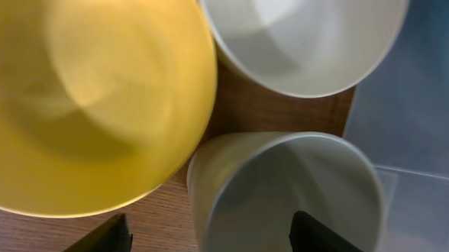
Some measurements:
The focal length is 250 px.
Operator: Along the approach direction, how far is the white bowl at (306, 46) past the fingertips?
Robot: approximately 11.2 centimeters
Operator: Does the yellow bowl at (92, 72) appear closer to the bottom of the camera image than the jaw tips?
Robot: no
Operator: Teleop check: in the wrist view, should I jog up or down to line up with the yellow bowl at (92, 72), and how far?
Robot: 4.4 centimeters up
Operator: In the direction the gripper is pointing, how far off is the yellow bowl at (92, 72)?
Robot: approximately 6.9 centimeters
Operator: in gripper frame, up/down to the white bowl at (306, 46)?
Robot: 5.4 centimeters up
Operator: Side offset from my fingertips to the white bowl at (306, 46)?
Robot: 6.5 centimeters to the right
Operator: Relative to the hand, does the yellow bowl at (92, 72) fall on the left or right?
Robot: left
